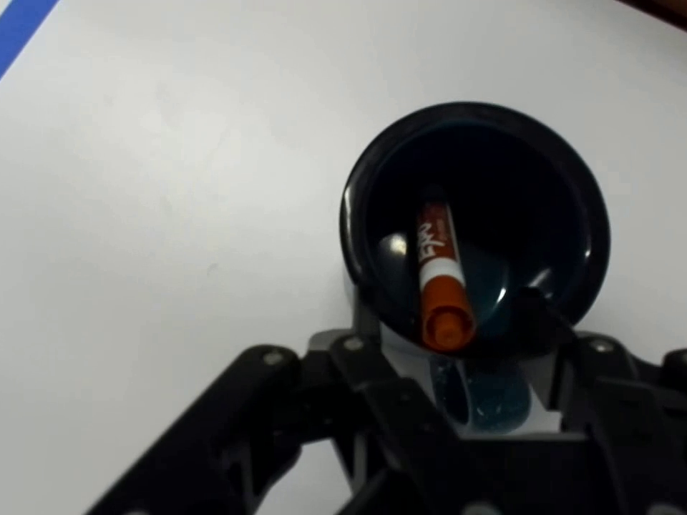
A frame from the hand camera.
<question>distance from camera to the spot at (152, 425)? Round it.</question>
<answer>Close to 0.27 meters.</answer>
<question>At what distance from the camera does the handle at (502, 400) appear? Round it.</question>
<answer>The camera is 0.20 meters from the handle at (502, 400).</answer>
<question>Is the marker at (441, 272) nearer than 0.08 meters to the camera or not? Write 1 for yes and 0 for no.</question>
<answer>0</answer>
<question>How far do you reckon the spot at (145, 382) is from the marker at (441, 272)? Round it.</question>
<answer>Roughly 0.17 meters.</answer>
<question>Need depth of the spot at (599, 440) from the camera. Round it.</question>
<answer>I'd say 0.09 meters.</answer>
